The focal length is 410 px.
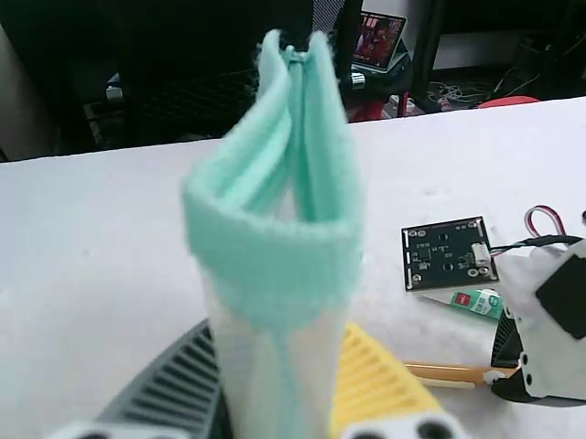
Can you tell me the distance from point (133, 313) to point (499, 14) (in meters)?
1.905

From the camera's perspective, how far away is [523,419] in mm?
244

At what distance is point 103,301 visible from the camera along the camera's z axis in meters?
0.299

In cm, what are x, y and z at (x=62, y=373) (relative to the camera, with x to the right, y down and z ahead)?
(-14.2, 9.5, 25.6)

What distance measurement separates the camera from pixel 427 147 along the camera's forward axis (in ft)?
1.551

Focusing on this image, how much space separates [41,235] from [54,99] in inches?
41.64

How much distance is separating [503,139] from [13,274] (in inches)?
20.15

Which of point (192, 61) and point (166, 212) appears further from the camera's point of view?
point (192, 61)

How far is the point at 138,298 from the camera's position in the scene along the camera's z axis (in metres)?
0.302

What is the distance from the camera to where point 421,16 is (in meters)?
1.627

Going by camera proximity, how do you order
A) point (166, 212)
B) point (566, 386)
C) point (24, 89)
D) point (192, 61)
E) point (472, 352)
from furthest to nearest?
point (24, 89)
point (192, 61)
point (166, 212)
point (472, 352)
point (566, 386)

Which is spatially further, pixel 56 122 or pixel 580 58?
pixel 580 58

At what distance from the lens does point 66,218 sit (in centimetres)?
36.5

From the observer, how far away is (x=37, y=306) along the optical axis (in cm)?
29.3

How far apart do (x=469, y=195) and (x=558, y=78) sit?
1.682 metres

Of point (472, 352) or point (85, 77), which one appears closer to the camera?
point (472, 352)

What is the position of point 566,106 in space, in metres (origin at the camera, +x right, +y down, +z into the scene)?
(0.372, -0.154, 0.564)

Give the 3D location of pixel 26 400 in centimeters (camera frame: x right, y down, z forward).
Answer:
(-15.7, 10.6, 24.3)

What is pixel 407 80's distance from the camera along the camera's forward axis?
1198 mm

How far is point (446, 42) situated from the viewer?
175.9cm

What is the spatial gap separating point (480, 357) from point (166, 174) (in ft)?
1.053

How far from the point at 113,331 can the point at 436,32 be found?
1.698 metres

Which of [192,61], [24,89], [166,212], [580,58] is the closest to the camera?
[166,212]
